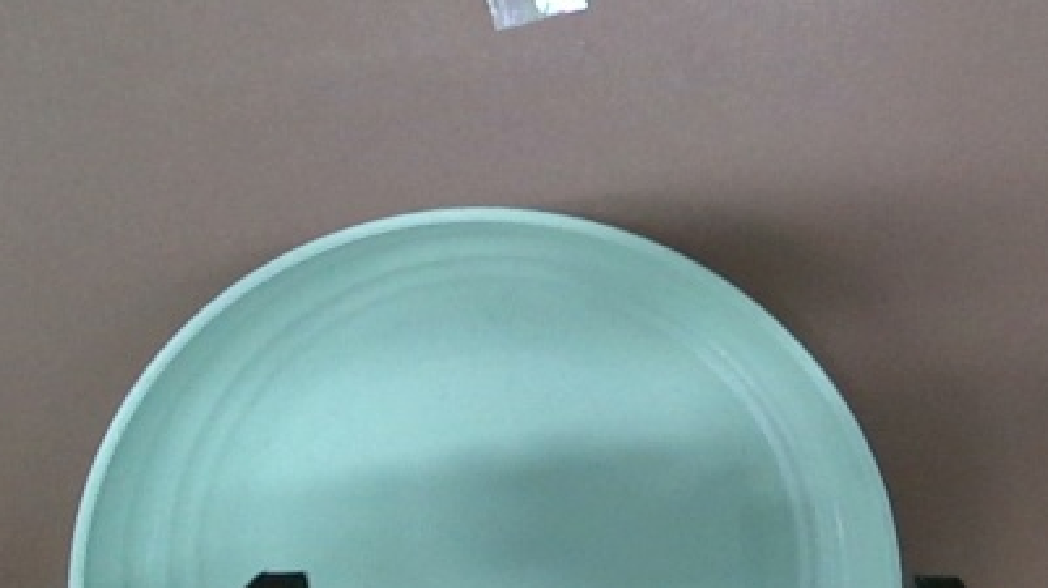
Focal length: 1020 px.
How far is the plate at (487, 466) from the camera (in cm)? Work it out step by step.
Actual size ≈ 19.2 cm
Edge pixels: (77, 520), (892, 520)
Size in pixels = 892 − 77 = 815 px
Distance from the camera = focal length × actual size ÷ size in pixels = 1020 × 19.2 ÷ 815 = 24.0 cm
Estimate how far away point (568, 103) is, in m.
0.254
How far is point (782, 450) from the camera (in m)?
0.255
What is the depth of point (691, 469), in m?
0.259
